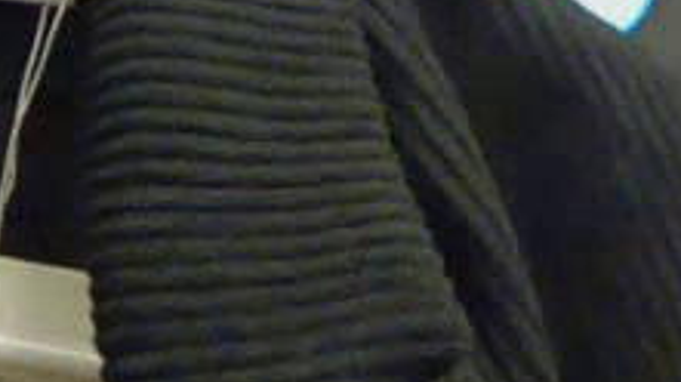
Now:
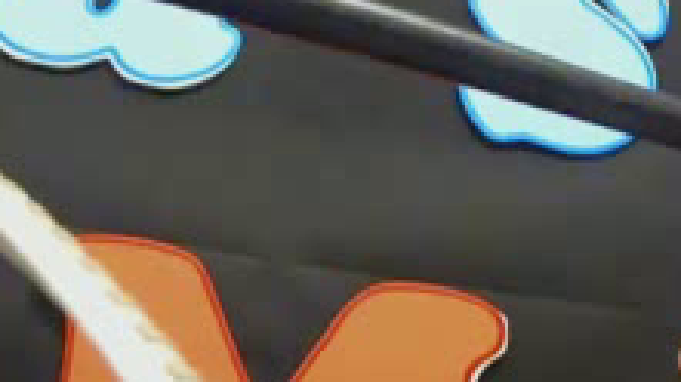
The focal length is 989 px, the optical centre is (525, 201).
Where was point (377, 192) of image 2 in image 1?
hidden
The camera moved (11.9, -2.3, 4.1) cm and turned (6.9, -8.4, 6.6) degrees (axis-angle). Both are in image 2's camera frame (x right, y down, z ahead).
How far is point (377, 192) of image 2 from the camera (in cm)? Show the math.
In image 1: hidden, so can't triangulate
Depth by eye ≈ 79.7 cm
